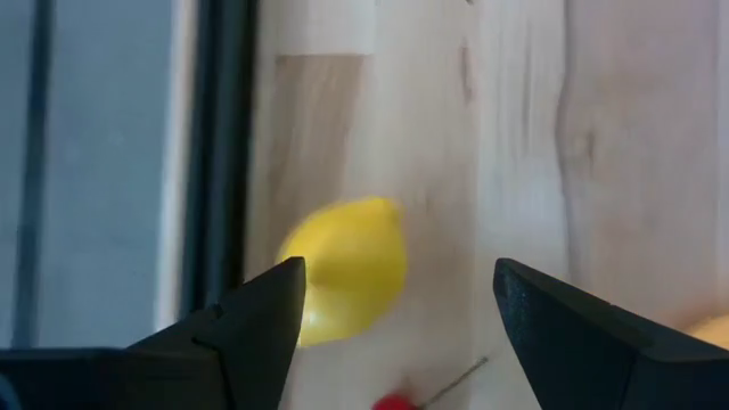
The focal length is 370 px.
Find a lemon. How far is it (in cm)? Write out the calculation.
Position in the image: (343, 270)
Opposite edges: (332, 205), (359, 334)
Apparent size = sqrt((359 - 332)^2 + (334 - 205)^2) = 132 px
Real size: about 5.0 cm
Distance = focal length * real size / apparent size = 370 * 5.0 / 132 = 14.0 cm
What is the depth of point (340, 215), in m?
0.14
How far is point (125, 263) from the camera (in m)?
0.17
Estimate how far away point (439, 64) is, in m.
0.15
